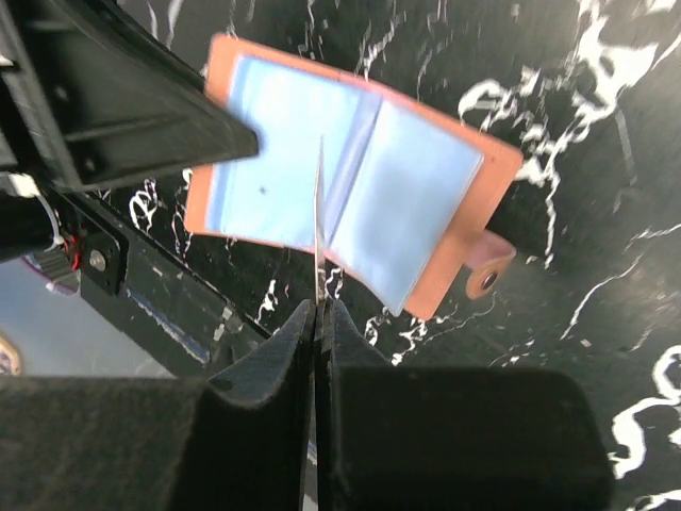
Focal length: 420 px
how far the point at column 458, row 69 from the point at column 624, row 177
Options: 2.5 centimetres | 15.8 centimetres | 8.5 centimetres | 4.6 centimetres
8.5 centimetres
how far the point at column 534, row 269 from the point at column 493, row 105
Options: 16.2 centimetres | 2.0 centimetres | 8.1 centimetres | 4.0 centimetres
8.1 centimetres
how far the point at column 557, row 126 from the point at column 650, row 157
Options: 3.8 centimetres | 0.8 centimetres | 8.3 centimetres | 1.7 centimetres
3.8 centimetres
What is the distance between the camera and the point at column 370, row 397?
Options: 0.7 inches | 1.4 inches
1.4 inches
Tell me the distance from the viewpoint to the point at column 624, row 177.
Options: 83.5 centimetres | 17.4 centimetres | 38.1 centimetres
17.4 centimetres
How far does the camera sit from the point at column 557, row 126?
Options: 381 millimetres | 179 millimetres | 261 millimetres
179 millimetres
